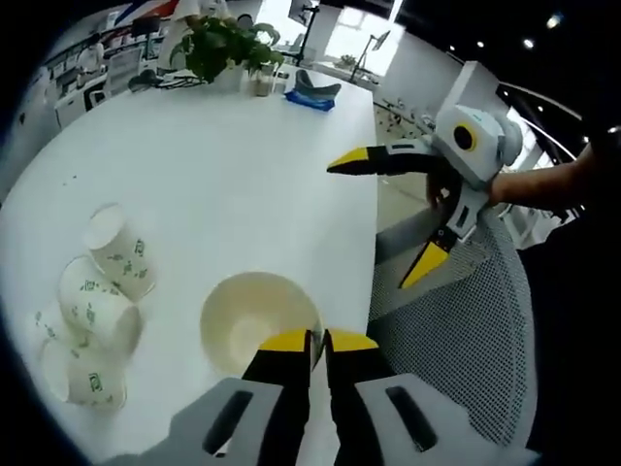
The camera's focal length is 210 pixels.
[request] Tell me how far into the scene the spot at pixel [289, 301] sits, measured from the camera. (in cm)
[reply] Its depth is about 12.5 centimetres.
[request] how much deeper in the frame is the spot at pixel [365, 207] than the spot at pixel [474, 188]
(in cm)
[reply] 19.1 centimetres, approximately.
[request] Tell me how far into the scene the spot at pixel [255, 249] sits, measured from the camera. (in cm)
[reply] Somewhere near 23.8 centimetres.
